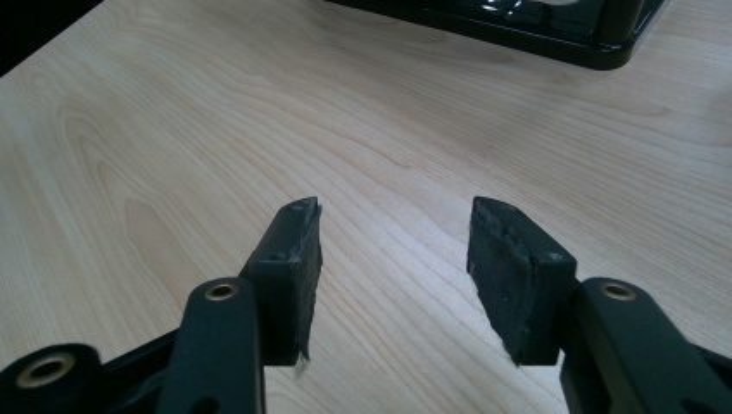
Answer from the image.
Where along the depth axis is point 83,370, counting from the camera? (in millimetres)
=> Point 83,370 sits about 54 millimetres away.
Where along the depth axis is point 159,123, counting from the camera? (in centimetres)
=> 29.1 centimetres.
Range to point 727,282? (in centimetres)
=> That's 14.1 centimetres.
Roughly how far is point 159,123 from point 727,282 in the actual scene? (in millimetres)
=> Estimated: 346 millimetres.
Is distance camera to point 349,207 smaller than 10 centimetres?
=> No.
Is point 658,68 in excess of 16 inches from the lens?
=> No.
